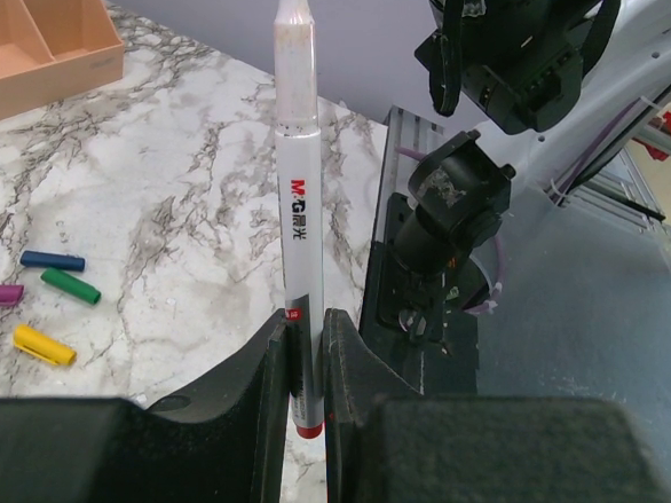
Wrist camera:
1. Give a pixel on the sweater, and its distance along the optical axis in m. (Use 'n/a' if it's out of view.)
n/a
